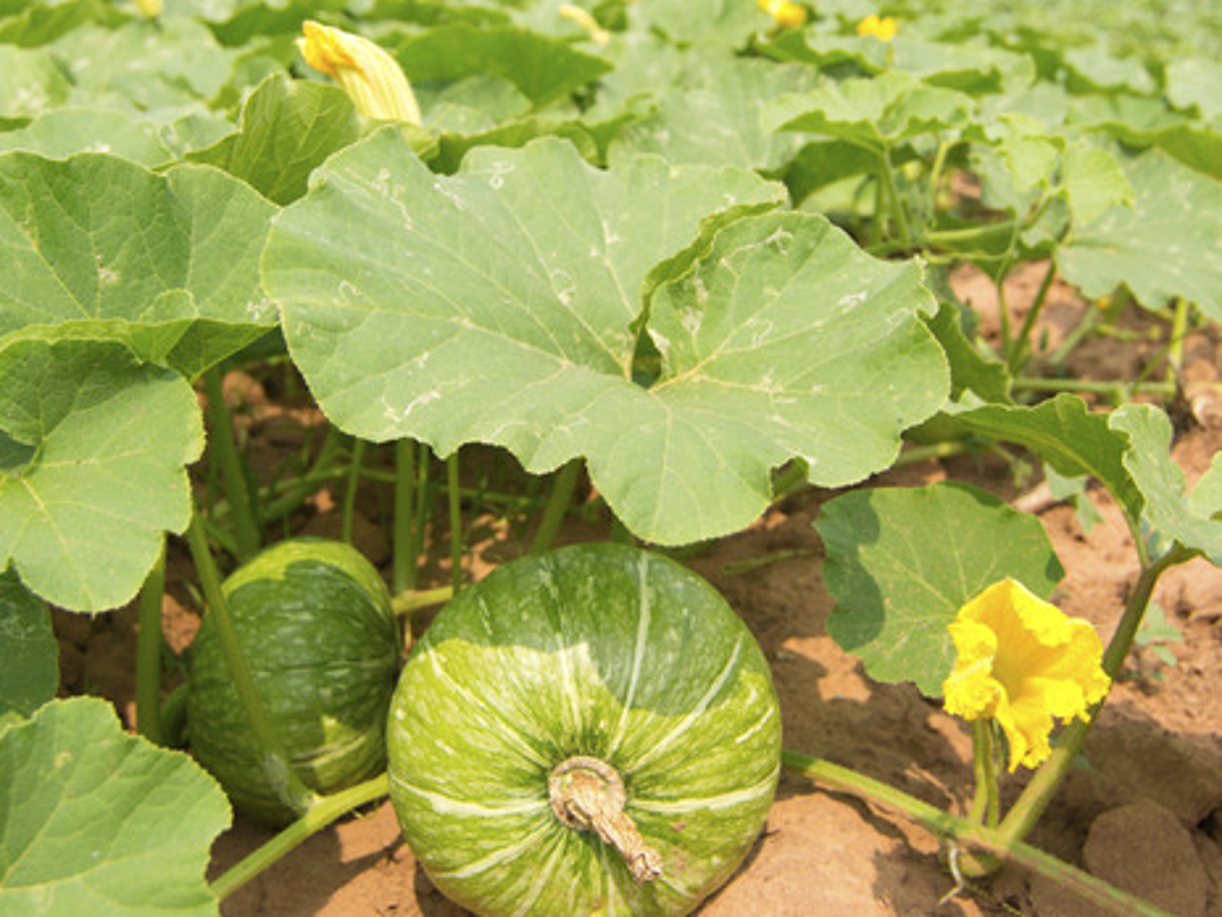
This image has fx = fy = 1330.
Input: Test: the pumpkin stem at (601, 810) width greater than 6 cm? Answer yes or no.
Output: No
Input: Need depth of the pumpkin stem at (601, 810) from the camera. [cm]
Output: The pumpkin stem at (601, 810) sits about 51.9 cm away.
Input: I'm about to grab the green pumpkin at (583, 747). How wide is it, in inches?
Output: Around 6.5 in, I'd say.
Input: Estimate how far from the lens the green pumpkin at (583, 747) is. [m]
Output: Approximately 0.549 m.
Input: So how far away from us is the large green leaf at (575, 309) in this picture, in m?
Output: Around 0.572 m.
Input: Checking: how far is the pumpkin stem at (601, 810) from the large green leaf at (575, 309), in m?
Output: Best guess: 0.205 m.
